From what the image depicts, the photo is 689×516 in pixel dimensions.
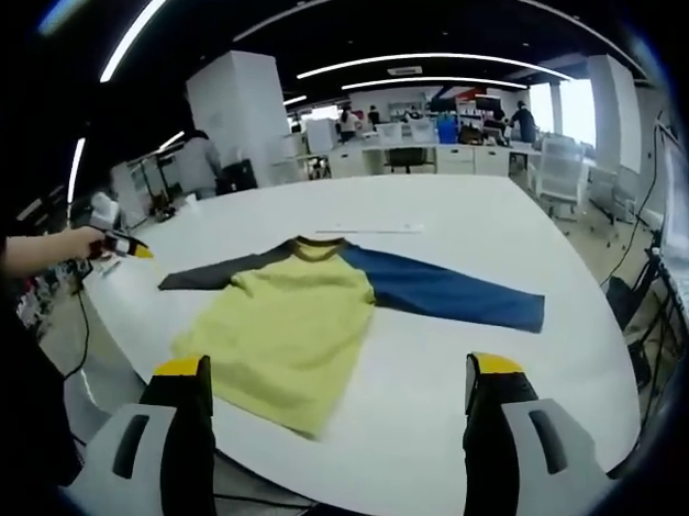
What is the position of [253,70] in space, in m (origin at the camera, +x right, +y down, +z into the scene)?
(-1.258, -2.634, 2.288)

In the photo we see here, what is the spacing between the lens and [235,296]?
45.1 centimetres

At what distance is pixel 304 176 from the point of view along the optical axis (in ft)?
12.434

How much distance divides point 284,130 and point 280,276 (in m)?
3.439

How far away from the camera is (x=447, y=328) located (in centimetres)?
31.1

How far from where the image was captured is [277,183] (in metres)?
3.134

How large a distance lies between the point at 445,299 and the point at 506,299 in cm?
11.2

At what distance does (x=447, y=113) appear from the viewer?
4861mm

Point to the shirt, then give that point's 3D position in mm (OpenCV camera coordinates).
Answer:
(293, 322), at (-83, 107, 370)

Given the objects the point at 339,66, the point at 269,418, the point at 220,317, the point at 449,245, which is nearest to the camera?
the point at 269,418

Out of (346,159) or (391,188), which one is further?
(346,159)

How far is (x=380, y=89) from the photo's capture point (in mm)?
5420

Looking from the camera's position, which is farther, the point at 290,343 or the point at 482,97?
the point at 482,97

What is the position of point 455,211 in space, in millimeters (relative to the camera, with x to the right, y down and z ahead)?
(335, -140, 637)

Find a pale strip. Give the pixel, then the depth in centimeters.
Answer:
(365, 230), 62.1 centimeters

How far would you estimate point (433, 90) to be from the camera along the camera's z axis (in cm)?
502.3

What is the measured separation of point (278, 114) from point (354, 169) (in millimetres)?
1726

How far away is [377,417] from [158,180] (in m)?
7.743

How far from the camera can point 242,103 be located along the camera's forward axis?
229.0 centimetres
